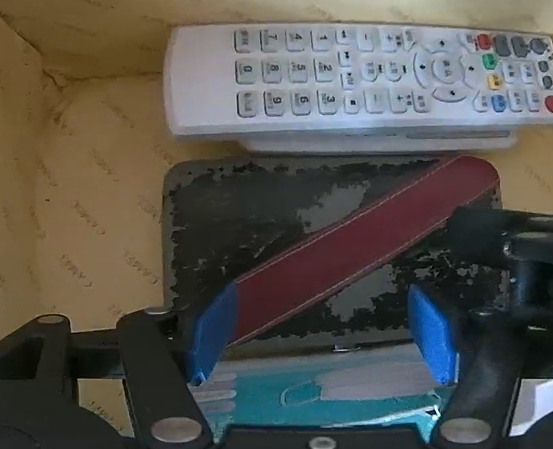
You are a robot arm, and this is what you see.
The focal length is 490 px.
Determine whether pixel <295, 59> is located at a distance greater than 10 cm from the camera.
Yes

What's the straight distance from pixel <552, 156> over to pixel <105, 74>, in centimeters?
23.4 cm

camera to pixel <552, 156> distance pls
Answer in centimeters.
23.4 cm

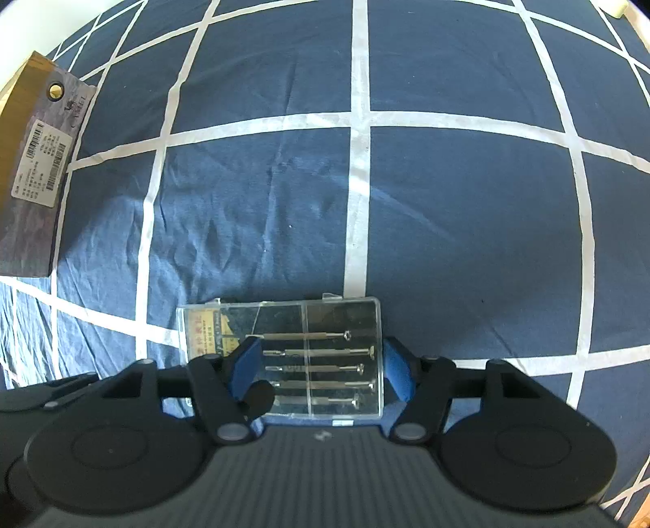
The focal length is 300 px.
Determine whether pixel <437, 189> is located at a distance greater than 40 cm from the camera.
No

What's the straight distance from pixel <330, 86> over to pixel <105, 237>, in centimeters?
22.0 cm

camera to pixel <139, 165> distance pls
Answer in centimeters.
21.0 cm

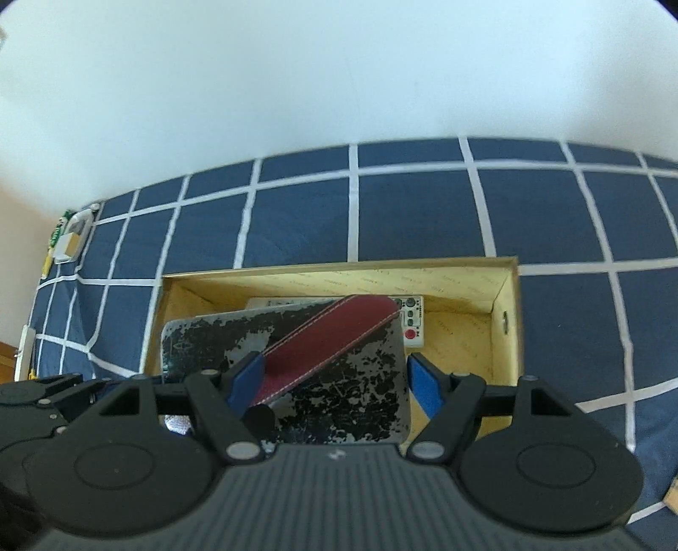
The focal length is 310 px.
Determine whether pixel <481, 290> is located at a distance greater than 11 cm from the camera.
Yes

What's the straight distance from pixel <74, 244> over to pixel <179, 146>, in centimeters?
38.7 cm

camera to pixel <74, 244> distance pls
Answer in centimeters.
54.6 cm

